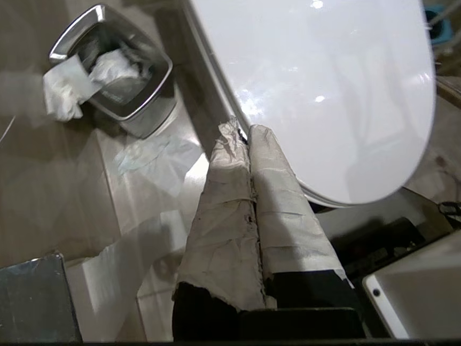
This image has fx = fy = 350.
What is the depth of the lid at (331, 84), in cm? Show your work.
True span ≈ 35.8 cm
Endpoints: (221, 84), (436, 84)
Apparent span = 436 − 221 = 215 px
Depth = focal length × true span / apparent span = 350 × 35.8 / 215 = 58.3 cm
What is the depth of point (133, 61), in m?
0.83
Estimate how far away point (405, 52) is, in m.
0.58
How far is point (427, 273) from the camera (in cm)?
45.0
